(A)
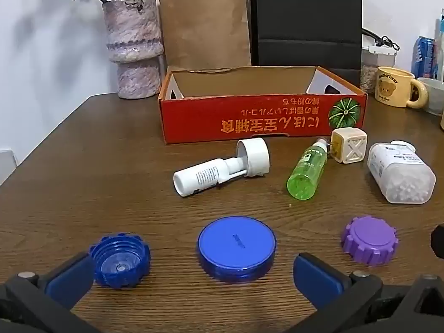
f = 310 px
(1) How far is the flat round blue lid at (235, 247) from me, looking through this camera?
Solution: 25 centimetres
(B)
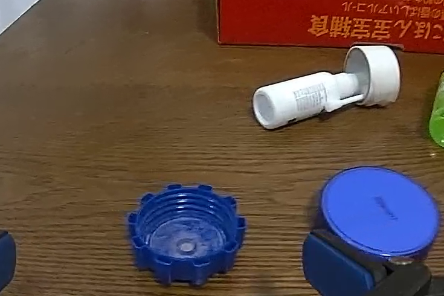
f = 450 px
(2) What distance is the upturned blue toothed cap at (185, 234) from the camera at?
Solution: 21 centimetres
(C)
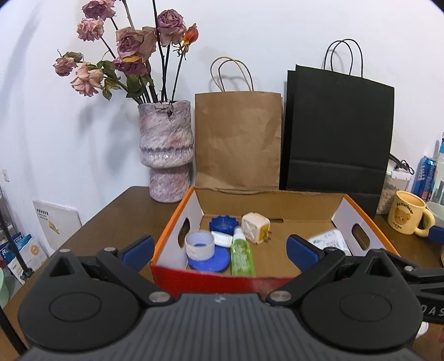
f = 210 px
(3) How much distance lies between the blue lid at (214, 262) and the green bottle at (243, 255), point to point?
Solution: 4 centimetres
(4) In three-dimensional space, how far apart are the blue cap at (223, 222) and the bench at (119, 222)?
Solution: 23 centimetres
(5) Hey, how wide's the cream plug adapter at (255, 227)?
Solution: 5 centimetres
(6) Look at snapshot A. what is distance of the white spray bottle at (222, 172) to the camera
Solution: 36 centimetres
